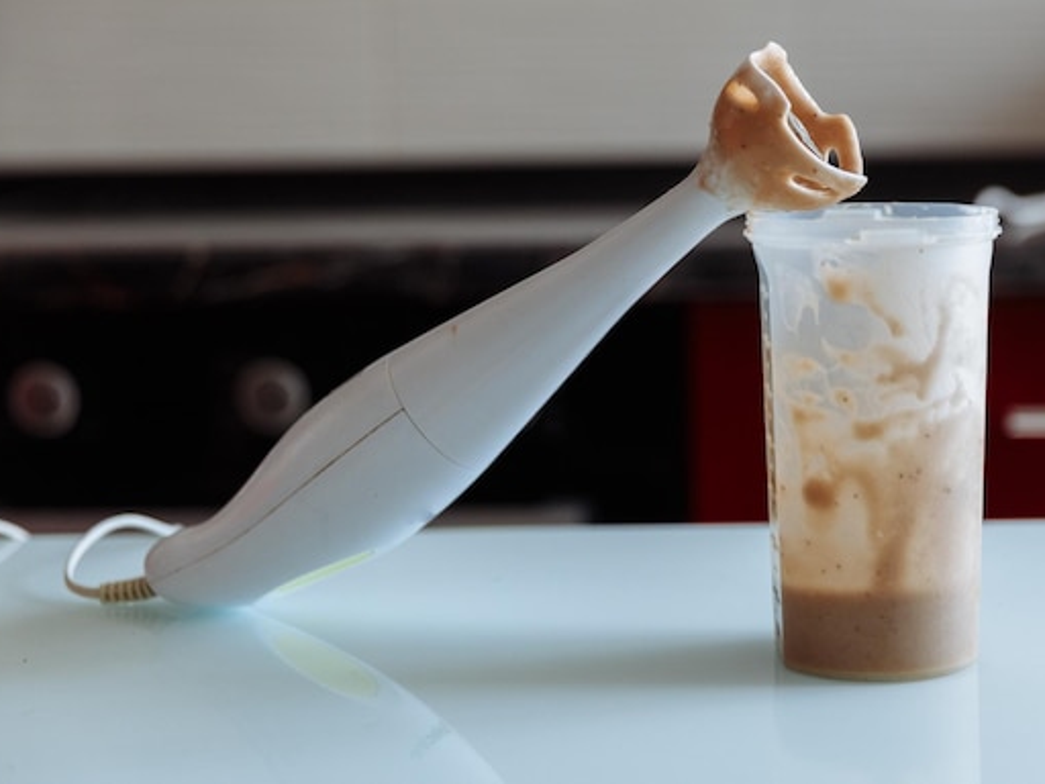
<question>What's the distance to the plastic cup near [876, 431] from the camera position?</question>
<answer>92.6 cm</answer>
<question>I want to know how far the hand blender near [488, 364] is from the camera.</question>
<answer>95.1 cm</answer>
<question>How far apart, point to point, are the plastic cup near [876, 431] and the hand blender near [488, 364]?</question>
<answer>14.1 cm</answer>
